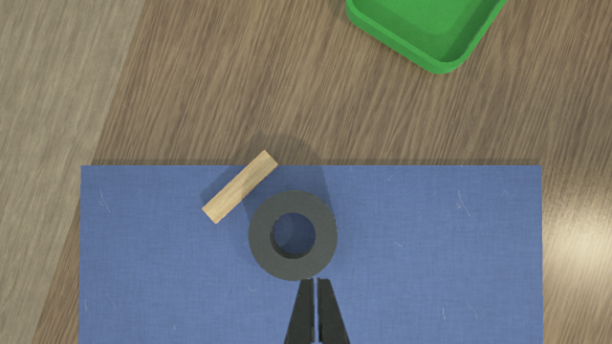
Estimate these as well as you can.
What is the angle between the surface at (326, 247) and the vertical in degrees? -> 90°
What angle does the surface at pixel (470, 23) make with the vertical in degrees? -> 90°
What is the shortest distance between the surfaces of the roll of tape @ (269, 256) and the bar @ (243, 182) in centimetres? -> 1.3 cm
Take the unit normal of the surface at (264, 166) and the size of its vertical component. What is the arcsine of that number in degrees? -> 90°
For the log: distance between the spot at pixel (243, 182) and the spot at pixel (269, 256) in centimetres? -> 5.7 cm
